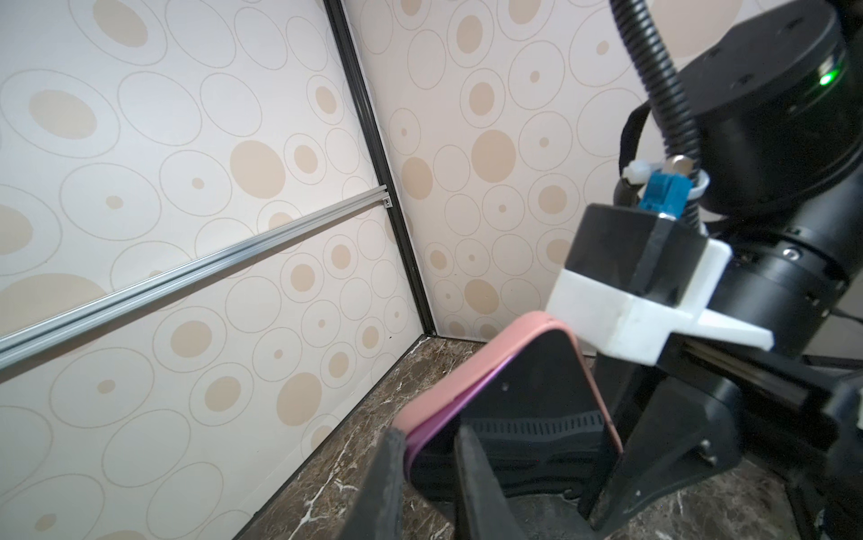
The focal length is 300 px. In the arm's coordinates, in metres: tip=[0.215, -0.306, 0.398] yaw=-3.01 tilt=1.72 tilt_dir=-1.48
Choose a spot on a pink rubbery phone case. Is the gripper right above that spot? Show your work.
Pink rubbery phone case: at (438, 403)
Where the gripper would land: (425, 445)
Error right in the image ≈ 0.007 m
Error up in the image ≈ 0.006 m
Image right, in the arm's axes = (cos(yaw), sin(yaw)) = (cos(-3.01), sin(-3.01)) = (-0.991, -0.131)
Image up, in the arm's axes = (-sin(yaw), cos(yaw)) = (0.131, -0.991)
Move = error right × image right + error up × image up = 0.007 × (-0.991, -0.131) + 0.006 × (0.131, -0.991) = (-0.006, -0.007) m
New position = tip + move = (0.215, -0.306) + (-0.006, -0.007) = (0.209, -0.313) m
Length of the move = √((-0.006)² + (-0.007)²) = 0.009 m
Lined up (within 0.02 m)? 0.009 < 0.02, so yes
